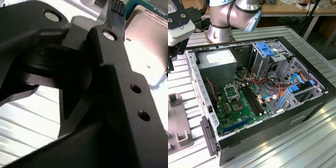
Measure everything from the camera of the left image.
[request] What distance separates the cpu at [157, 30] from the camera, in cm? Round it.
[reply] The depth is 14 centimetres.
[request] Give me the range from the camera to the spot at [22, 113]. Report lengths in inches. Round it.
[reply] About 21 inches from the camera.
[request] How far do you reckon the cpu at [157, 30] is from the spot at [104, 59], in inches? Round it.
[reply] Straight line: 2 inches.
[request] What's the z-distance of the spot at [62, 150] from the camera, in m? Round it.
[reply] It's roughly 0.07 metres from the lens.
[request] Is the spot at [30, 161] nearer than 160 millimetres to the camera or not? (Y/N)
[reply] Y
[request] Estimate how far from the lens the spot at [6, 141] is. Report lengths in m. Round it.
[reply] I'd estimate 0.57 metres.
